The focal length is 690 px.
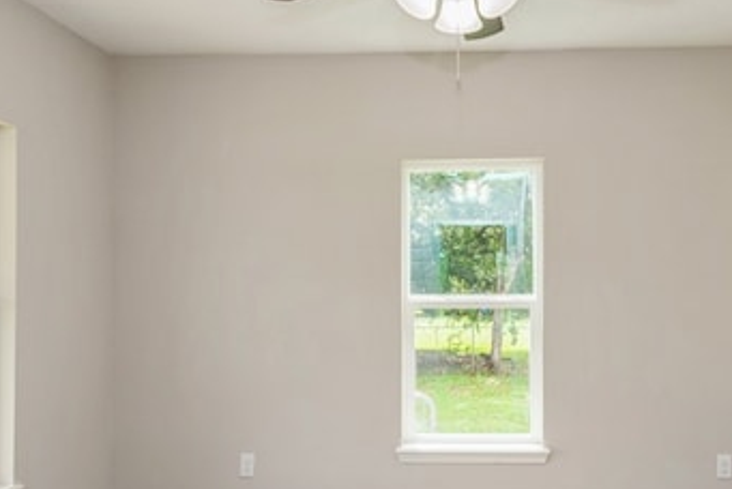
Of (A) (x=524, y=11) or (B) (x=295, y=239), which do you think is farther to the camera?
(B) (x=295, y=239)

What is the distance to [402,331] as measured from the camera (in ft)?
12.0

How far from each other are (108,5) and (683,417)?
10.9 feet

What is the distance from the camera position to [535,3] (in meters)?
2.95

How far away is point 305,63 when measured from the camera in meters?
3.77

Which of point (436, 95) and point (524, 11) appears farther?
point (436, 95)

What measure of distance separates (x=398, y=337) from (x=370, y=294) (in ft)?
0.88

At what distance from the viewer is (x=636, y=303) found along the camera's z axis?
11.2ft

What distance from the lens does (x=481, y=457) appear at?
11.5 ft

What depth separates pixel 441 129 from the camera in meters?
3.64

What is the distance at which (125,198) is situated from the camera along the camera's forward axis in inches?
153

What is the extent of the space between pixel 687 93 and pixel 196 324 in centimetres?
284

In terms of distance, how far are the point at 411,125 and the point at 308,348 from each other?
1290 millimetres

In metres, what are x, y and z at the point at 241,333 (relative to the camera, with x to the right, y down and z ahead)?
(-0.64, 0.47, 3.75)

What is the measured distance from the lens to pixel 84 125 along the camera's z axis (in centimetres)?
366

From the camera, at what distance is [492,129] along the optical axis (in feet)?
11.8

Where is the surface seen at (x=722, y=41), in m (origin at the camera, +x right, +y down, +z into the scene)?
(1.79, -1.02, 3.32)

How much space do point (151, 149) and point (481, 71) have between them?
179 cm

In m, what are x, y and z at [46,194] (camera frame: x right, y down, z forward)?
(-1.41, -0.22, 3.36)

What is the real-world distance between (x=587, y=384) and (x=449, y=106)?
162cm
